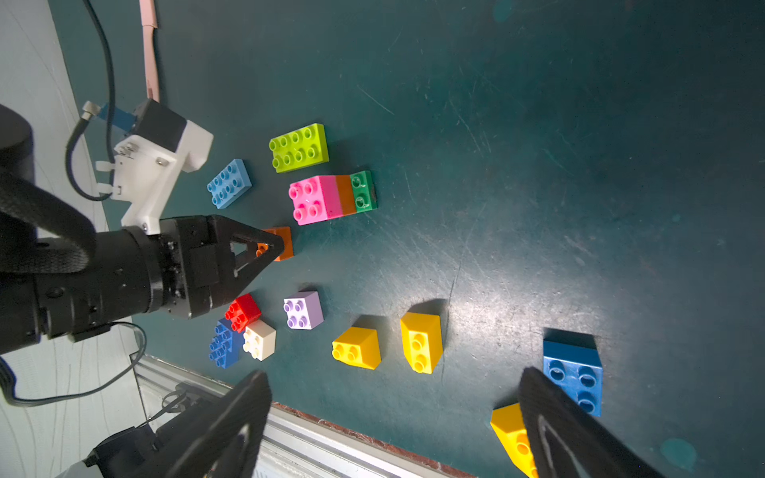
Check whether the yellow brick @ <420, 326> sits less than 5.8 cm away from the jaw tips. Write 1 for yes and 0 for no.
Answer: 0
What is the remaining forward travel for the fingers to reach the lilac brick @ <301, 306>? Measure in centimetres. Use a full sentence.
Answer: Along where the gripper points, the separation between its tips and the lilac brick @ <301, 306> is 15.2 cm.
how far till the fingertips are even with the pink brick @ <314, 194>
Measure in centimetres. Use a full sentence.
Answer: Counting only the direction the gripper points, the pink brick @ <314, 194> is ahead of the jaw tips by 13.4 cm.
How much do the fingers need to go left or right to get in line with the lilac brick @ <301, 306>? Measure in centimetres. Use a full sentence.
Answer: Laterally, the lilac brick @ <301, 306> lies away from the gripper tips by 9.0 cm to the left.
how far left or right do the fingers have to go to be in line with the pink brick @ <314, 194>
Measure in centimetres. Use a full sentence.
Answer: I need to move sideways to line up with the pink brick @ <314, 194>, and the move is 5.7 cm to the left.
In image space from the wrist cam, does the gripper go up or down toward the pink brick @ <314, 194>? Use a full sentence.
Answer: In image space, the end effector points at the pink brick @ <314, 194> after moving up.
